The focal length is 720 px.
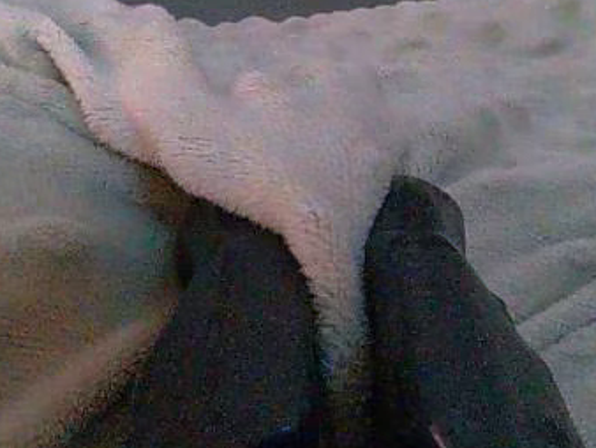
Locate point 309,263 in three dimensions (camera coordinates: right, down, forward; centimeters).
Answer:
(0.1, 0.4, 7.1)

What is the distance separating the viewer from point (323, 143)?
3.40 inches

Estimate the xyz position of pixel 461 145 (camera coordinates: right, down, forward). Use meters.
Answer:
(0.028, -0.013, 0.123)

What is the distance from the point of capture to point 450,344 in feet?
0.21

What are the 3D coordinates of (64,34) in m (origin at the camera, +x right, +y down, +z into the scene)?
(-0.038, -0.031, 0.114)

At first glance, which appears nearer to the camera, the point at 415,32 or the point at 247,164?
the point at 247,164

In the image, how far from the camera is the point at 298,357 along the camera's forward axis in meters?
0.06

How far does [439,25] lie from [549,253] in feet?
0.29

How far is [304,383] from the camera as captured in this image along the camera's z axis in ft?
0.20

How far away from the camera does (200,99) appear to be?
0.09 m

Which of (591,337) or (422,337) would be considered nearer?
(422,337)

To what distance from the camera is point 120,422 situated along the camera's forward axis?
0.256 ft

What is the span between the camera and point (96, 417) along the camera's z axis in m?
0.08

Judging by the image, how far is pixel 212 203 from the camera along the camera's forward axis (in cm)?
8.2

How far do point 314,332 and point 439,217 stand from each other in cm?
2.3

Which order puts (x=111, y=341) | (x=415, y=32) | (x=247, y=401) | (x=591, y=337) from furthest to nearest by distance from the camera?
(x=415, y=32) → (x=591, y=337) → (x=111, y=341) → (x=247, y=401)

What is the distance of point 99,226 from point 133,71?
27 millimetres

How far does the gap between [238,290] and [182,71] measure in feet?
0.15

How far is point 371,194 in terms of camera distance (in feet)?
0.28

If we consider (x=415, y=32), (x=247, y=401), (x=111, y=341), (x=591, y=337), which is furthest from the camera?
(x=415, y=32)

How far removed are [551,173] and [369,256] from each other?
0.194ft

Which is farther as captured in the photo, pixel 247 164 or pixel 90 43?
pixel 90 43

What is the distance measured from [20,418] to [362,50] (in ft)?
0.39
